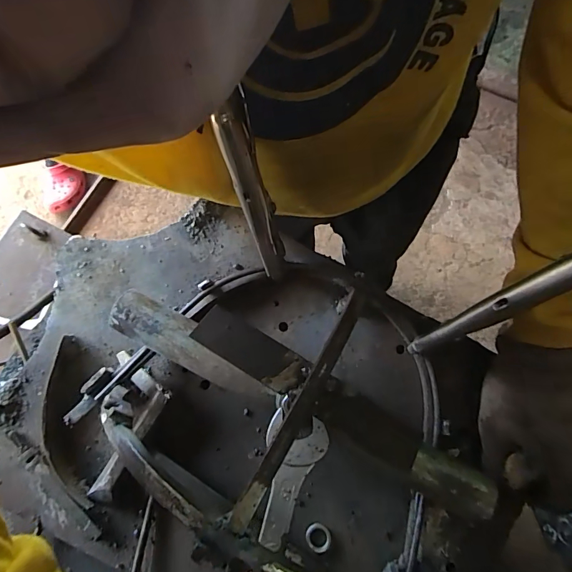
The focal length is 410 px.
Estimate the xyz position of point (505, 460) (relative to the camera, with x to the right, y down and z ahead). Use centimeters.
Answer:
(15.6, 12.4, 28.9)

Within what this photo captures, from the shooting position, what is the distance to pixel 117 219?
1274 mm

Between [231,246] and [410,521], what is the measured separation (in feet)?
0.831

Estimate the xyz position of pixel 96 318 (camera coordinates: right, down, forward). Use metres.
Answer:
(-0.161, 0.027, 0.345)

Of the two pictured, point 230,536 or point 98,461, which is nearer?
point 230,536

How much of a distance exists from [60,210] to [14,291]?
666mm

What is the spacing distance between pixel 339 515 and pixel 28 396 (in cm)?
26.6

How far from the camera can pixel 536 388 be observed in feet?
0.903

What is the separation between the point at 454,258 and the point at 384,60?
43.86 inches

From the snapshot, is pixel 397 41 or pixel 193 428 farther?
pixel 193 428

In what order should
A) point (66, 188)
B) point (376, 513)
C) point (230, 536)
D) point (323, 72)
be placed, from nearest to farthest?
point (230, 536), point (323, 72), point (376, 513), point (66, 188)

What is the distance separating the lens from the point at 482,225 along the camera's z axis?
1265 mm

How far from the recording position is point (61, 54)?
147mm

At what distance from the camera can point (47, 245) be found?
69.5 centimetres

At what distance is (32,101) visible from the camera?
154 millimetres

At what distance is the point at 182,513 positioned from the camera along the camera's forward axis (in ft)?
0.656

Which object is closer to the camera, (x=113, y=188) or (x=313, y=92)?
(x=313, y=92)

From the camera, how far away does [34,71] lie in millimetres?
147

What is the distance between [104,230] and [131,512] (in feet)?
3.606

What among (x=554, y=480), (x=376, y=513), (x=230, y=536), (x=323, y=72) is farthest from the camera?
(x=376, y=513)

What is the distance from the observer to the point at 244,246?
352 millimetres

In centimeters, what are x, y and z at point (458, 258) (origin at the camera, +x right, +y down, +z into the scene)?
(52.2, -8.2, 122.8)

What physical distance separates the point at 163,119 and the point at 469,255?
1227 millimetres
